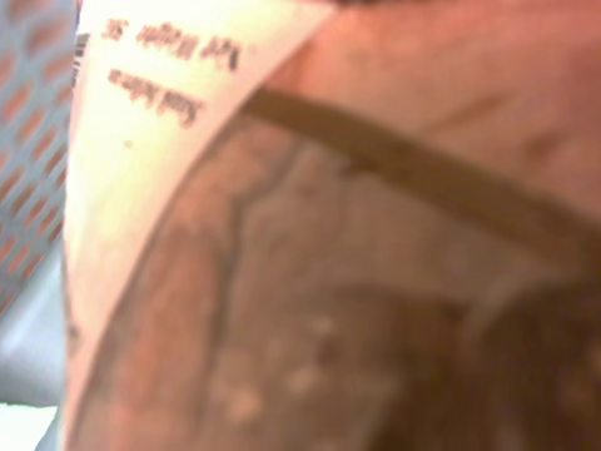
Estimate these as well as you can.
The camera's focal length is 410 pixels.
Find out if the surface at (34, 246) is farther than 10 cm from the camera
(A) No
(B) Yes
B
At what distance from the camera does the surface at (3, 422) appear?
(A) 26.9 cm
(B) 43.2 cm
A
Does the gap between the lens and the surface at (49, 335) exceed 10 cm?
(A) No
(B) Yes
B
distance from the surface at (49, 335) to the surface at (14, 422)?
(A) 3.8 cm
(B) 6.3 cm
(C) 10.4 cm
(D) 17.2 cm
B
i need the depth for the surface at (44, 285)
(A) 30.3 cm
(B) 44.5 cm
A
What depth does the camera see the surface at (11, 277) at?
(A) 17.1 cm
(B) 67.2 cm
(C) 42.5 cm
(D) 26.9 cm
D
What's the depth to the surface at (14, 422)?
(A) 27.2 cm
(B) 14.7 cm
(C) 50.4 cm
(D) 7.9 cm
A
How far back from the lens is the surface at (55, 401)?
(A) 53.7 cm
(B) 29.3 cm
B
